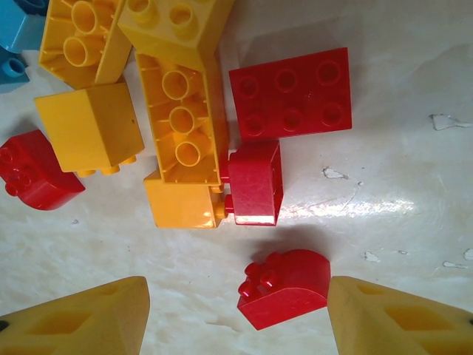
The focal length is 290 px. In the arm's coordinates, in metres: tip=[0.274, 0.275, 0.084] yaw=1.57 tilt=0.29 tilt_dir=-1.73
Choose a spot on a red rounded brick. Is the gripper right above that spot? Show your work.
Red rounded brick: pixel (284, 287)
Spot straight below the gripper: (264, 221)
Offset right in the image: about 0.012 m
Offset up in the image: about -0.038 m
Image right, in the arm's axes = (cos(yaw), sin(yaw)) = (cos(1.57), sin(1.57)) = (0.001, 1.000)
Image up, in the arm's axes = (-sin(yaw), cos(yaw)) = (-1.000, 0.001)
Move = offset right * image right + offset up * image up = 0.012 * (0.001, 1.000) + (-0.038) * (-1.000, 0.001) = (0.038, 0.012) m
Target = tip + move = (0.274, 0.275) + (0.038, 0.012) = (0.312, 0.287) m
Distance to move = sqrt(0.038^2 + 0.012^2) = 0.040 m
Lined up (within 0.02 m)? 0.040 >= 0.02, so no
